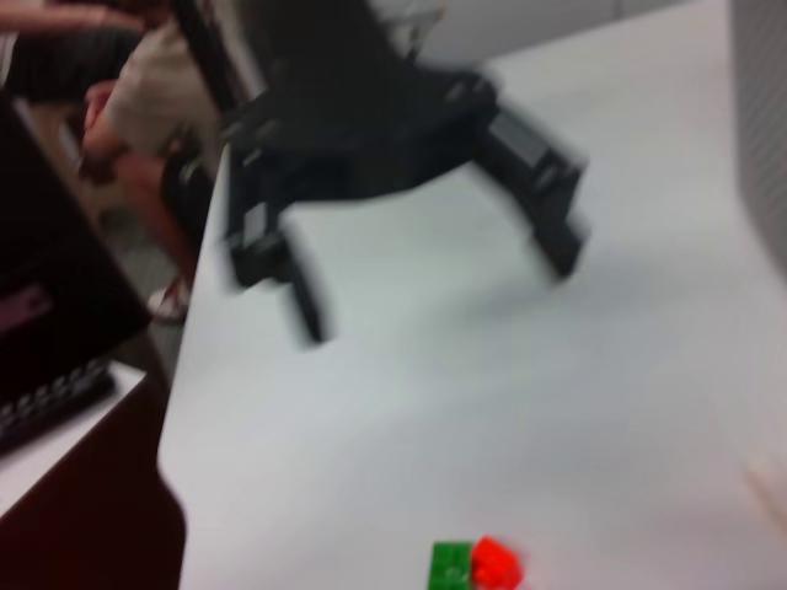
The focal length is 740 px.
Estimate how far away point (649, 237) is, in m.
0.42
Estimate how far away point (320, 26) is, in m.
0.25
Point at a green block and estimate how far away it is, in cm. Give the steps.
Position in the image: (455, 564)
Edge pixels: (432, 566), (470, 566)
Apparent size = 470 - 432 = 38 px
Physical size ≈ 1.5 cm
Distance from the camera = focal length × physical size / apparent size = 740 × 1.5 / 38 = 29.2 cm
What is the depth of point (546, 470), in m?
0.32
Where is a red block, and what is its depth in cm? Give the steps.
Position in the image: (496, 564)
Edge pixels: (472, 563), (519, 563)
Apparent size = 519 - 472 = 47 px
Physical size ≈ 1.8 cm
Distance from the camera = focal length × physical size / apparent size = 740 × 1.8 / 47 = 28.3 cm
